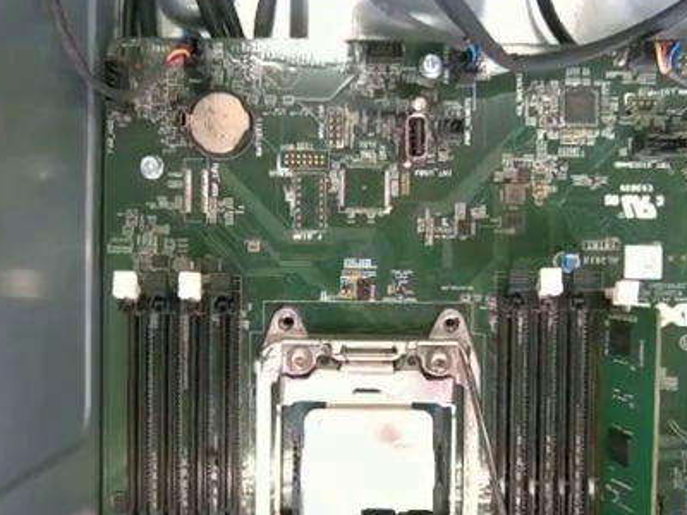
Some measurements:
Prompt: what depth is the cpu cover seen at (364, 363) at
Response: That's 0.226 m.

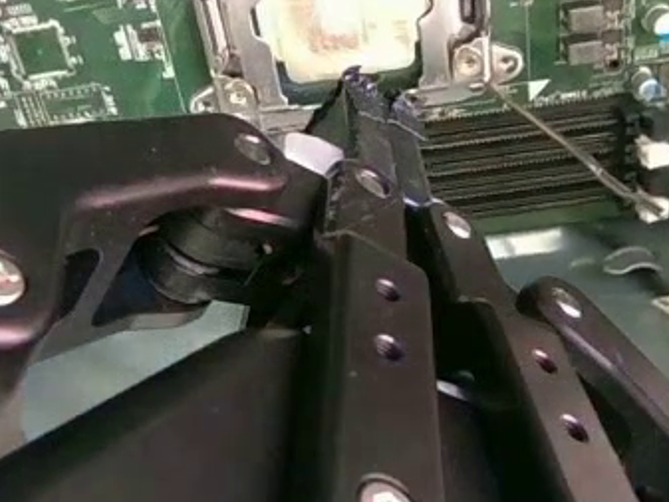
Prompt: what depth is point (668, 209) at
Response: That's 0.247 m.

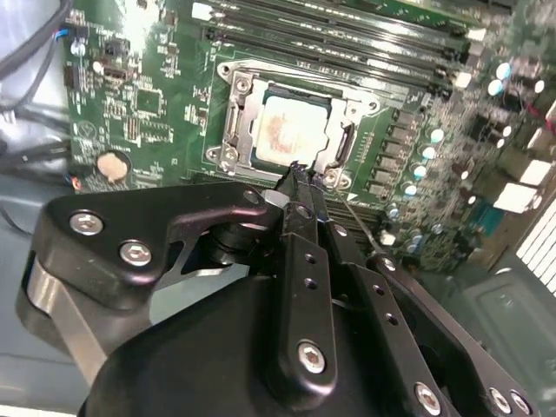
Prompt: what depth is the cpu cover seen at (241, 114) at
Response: That's 0.215 m.

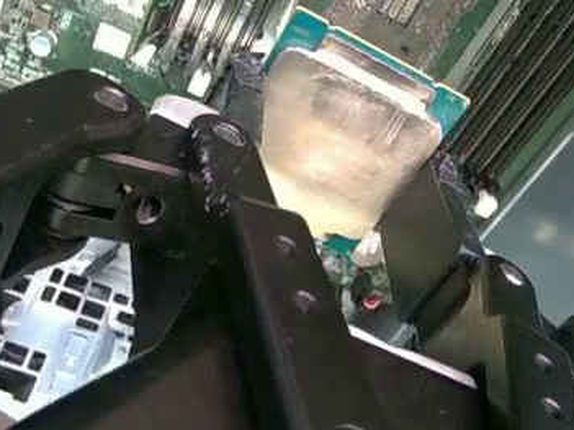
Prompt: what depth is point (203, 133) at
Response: That's 0.110 m.

